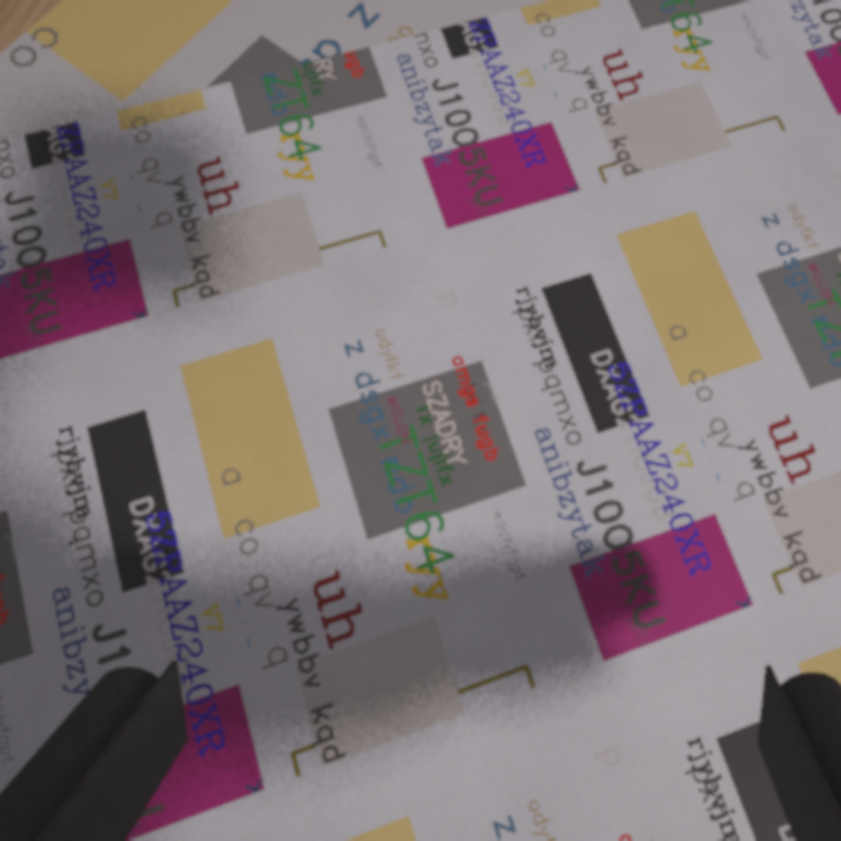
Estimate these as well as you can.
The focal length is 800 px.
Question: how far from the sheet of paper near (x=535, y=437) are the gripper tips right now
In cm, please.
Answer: around 6.4cm

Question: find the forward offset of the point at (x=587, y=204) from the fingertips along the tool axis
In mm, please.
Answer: around 90mm

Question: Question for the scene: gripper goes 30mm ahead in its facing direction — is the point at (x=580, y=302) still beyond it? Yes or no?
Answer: yes

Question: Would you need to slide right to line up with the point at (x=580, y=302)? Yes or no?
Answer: yes

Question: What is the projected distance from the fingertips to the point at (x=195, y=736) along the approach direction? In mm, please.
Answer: around 26mm

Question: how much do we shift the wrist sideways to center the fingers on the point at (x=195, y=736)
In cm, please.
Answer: 5.3cm to the left

